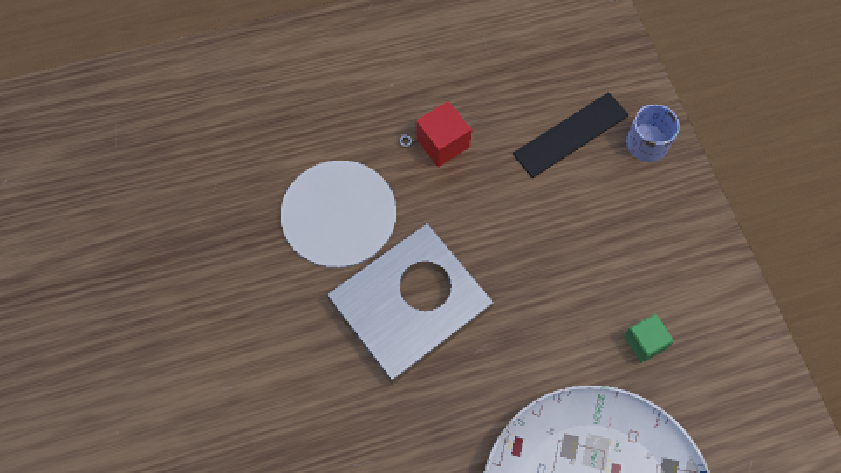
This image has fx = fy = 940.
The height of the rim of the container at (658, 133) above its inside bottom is 31 mm.
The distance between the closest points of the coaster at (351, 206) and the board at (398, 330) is 8 mm.
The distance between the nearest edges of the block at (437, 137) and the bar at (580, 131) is 36 mm.
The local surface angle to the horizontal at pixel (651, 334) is 0 degrees.
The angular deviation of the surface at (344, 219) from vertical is 90 degrees.
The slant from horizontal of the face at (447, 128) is 0 degrees.
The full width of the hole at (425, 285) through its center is 40 mm.
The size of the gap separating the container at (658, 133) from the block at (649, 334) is 137 mm.
